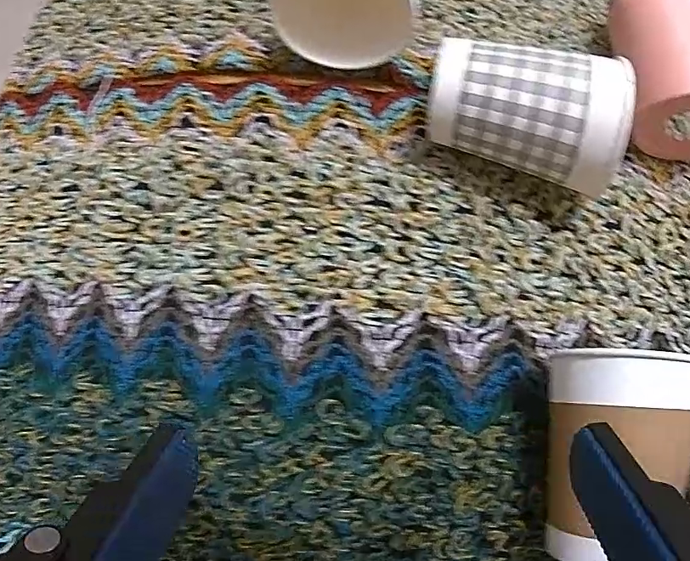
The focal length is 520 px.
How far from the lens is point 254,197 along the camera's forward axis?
9.77 inches

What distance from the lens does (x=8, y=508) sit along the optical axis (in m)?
0.21

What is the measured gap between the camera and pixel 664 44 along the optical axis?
0.700 feet

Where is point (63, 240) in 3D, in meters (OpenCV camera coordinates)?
(-0.148, -0.021, 0.245)

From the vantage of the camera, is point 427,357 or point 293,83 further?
point 293,83

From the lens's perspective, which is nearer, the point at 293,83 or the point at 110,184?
the point at 110,184

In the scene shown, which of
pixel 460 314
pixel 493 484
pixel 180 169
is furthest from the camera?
pixel 180 169

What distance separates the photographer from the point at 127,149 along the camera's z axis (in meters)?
0.26

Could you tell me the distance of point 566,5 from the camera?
0.943 ft

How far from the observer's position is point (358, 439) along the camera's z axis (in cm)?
21.7

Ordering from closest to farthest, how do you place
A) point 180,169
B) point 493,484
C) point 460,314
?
point 493,484
point 460,314
point 180,169

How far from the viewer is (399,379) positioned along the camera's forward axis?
0.738ft

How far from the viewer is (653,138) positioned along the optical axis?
0.24 metres

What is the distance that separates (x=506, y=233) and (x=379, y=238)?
0.201 ft

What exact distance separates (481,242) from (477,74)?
0.08 metres

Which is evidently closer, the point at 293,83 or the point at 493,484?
the point at 493,484

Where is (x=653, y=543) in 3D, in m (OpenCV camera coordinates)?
(0.052, 0.045, 0.069)

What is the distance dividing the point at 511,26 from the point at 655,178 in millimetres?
126

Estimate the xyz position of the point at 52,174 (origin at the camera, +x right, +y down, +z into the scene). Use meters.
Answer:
(-0.164, -0.059, 0.256)

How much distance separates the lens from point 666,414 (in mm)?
157

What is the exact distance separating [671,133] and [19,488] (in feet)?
1.26

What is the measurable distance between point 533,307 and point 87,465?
22.3 centimetres

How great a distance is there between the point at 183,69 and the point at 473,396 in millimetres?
233
